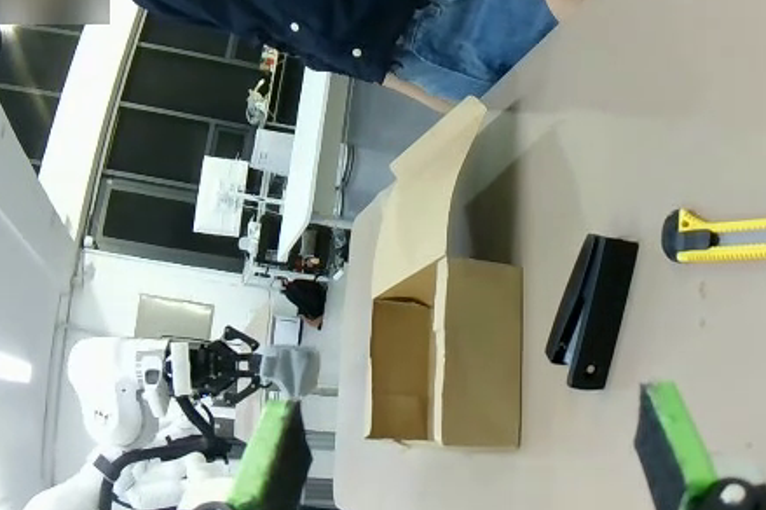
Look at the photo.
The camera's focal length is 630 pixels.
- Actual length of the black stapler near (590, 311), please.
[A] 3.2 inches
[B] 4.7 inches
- [B] 4.7 inches
